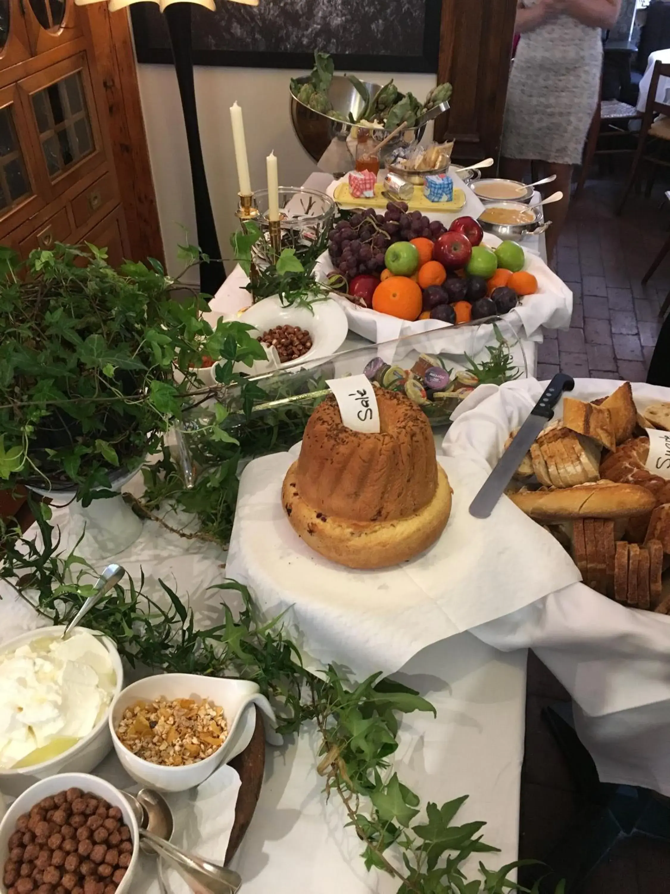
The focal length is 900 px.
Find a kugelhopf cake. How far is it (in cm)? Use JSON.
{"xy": [367, 486], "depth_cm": 101.7}
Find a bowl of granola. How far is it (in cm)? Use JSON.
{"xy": [180, 727], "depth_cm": 91.1}
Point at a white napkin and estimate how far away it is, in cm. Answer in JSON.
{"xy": [395, 593], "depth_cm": 100.4}
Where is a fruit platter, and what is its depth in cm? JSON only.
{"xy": [433, 274], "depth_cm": 158.4}
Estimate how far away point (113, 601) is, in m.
1.023
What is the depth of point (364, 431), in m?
1.031
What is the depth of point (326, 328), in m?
1.496
